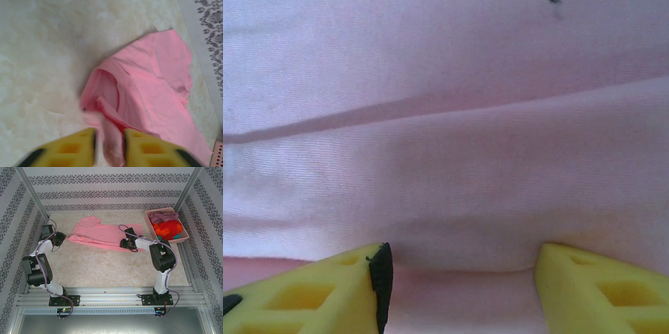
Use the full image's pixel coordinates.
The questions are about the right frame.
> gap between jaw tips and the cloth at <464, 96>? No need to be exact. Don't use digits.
Five centimetres.
